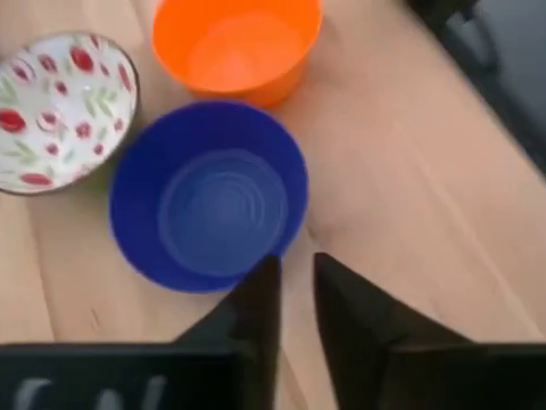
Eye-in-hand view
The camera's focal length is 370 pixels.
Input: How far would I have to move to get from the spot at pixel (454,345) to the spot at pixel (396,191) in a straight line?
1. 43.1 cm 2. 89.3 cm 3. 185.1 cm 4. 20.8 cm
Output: 4.
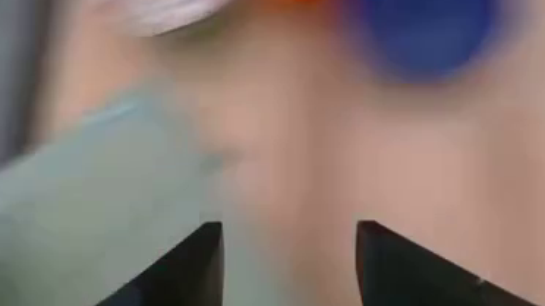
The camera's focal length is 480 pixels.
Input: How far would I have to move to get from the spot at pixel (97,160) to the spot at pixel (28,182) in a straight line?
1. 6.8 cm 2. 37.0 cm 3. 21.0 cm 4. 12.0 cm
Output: 1.
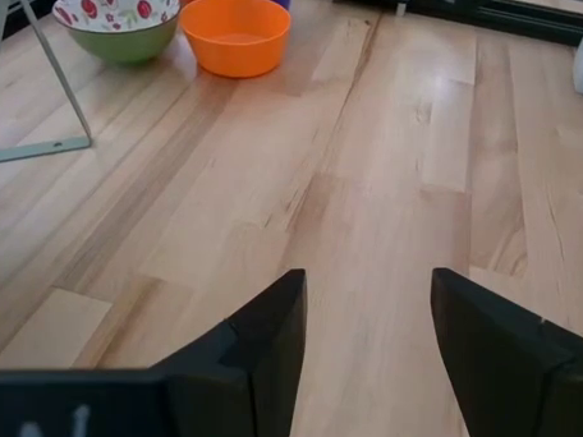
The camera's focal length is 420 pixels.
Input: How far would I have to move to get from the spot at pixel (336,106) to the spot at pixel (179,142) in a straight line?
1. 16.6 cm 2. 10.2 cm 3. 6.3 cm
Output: 1.
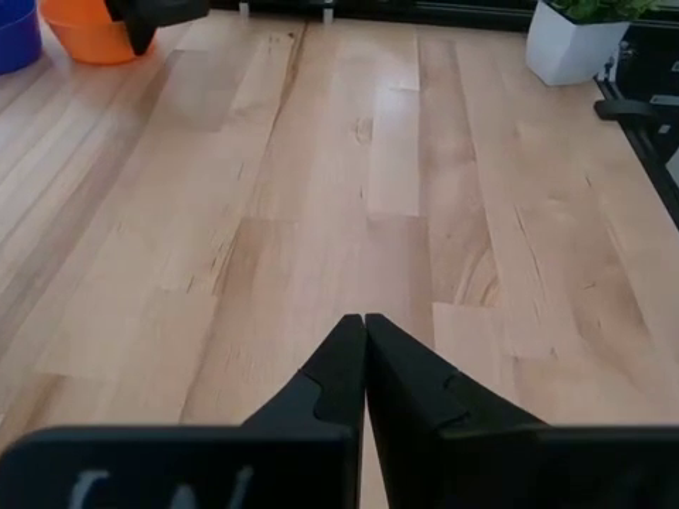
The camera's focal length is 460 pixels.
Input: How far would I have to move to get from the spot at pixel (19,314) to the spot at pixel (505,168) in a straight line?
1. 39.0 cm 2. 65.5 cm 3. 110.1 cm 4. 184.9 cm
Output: 1.
